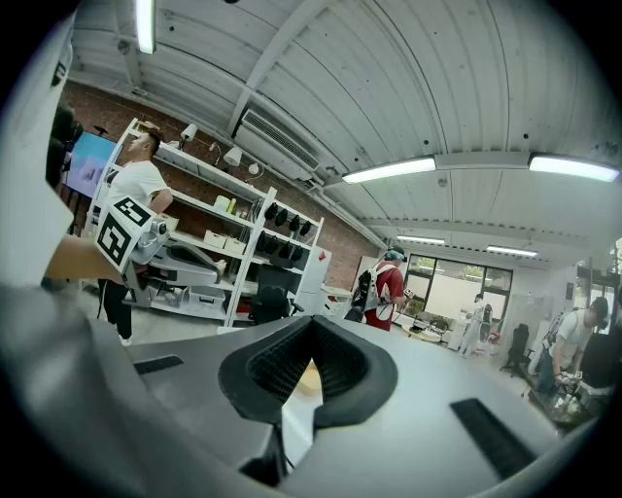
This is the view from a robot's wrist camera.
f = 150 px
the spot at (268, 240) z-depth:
2.07 m
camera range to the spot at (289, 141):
1.93 m
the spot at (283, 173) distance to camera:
2.72 m
